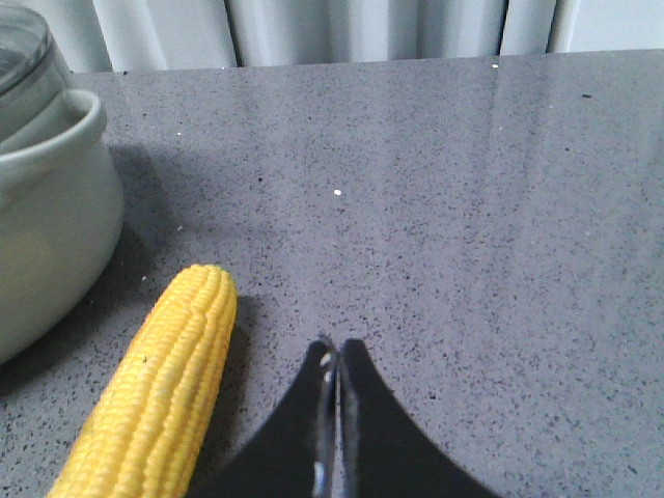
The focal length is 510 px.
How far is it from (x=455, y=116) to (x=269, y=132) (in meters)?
0.175

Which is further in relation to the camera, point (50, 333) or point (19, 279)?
point (50, 333)

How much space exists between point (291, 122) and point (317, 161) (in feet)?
0.248

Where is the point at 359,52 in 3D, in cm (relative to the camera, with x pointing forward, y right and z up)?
(59.9, 2.7, 21.8)

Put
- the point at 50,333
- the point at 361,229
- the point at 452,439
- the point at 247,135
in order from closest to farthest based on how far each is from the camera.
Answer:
1. the point at 452,439
2. the point at 50,333
3. the point at 361,229
4. the point at 247,135

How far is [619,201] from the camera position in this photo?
366 millimetres

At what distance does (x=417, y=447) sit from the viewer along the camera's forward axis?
73mm

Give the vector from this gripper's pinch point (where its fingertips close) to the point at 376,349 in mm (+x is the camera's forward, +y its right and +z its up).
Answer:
(163, 21, -29)

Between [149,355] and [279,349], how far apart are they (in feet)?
0.256

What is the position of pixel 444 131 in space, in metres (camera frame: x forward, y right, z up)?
(0.457, 0.097, 0.096)

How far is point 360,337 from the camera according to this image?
0.287 meters

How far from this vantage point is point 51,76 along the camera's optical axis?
0.872ft

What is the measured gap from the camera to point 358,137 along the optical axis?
45.8 cm

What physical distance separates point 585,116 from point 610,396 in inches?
11.63

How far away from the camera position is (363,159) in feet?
1.410

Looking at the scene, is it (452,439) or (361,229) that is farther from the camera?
(361,229)

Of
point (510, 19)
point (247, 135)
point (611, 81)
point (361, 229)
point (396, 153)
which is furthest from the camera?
point (510, 19)

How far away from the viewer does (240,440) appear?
245 millimetres

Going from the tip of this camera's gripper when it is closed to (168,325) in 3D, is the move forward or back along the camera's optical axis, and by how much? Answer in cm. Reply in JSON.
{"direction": "forward", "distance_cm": 12.3}

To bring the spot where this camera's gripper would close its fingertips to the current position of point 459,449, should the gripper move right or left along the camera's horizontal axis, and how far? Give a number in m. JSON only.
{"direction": "right", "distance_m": 0.056}

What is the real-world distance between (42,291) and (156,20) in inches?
15.85

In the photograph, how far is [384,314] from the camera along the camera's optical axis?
11.77 inches

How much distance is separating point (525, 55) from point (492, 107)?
13.3 centimetres

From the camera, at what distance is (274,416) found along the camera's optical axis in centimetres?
8.2

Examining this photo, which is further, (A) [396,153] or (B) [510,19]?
(B) [510,19]

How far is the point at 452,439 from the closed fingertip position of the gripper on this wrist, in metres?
0.147

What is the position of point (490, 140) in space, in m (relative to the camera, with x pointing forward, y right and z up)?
(0.440, 0.133, 0.084)
